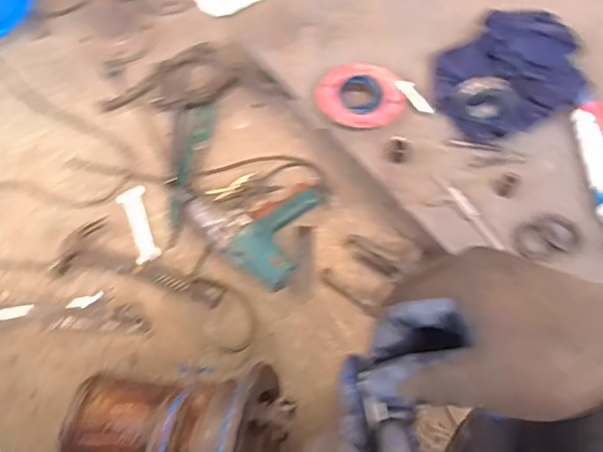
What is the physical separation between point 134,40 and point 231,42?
22.5 cm

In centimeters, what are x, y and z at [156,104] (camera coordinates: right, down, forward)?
(-31.1, -25.8, 112.9)

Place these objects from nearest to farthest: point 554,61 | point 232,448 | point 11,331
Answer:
point 232,448 < point 11,331 < point 554,61

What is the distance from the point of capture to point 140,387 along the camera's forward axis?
0.749 metres

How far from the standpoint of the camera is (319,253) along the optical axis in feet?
3.269

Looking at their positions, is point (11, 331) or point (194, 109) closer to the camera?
point (11, 331)

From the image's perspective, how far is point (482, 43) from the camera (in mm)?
1056

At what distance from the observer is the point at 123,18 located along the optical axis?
1.182 meters

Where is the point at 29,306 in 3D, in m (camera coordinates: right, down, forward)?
(-0.480, 0.141, 0.917)

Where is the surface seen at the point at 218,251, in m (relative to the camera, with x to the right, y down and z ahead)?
(-0.149, 0.046, 0.946)

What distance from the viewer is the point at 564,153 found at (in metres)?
0.962

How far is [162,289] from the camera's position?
3.036 feet

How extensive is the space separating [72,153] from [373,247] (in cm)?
66.0

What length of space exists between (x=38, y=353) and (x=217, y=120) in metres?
0.579

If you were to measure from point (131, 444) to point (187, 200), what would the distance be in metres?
0.456

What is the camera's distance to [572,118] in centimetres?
99.3

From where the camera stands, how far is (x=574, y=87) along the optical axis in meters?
1.007

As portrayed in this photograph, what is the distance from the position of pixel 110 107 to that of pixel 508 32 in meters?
0.827

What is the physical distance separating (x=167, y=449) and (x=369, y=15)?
943 millimetres

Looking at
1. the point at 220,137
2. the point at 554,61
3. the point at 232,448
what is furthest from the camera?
the point at 220,137

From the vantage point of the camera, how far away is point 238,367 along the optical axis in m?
0.908

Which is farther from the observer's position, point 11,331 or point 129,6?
point 129,6

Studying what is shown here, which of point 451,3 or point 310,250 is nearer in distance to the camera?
point 310,250
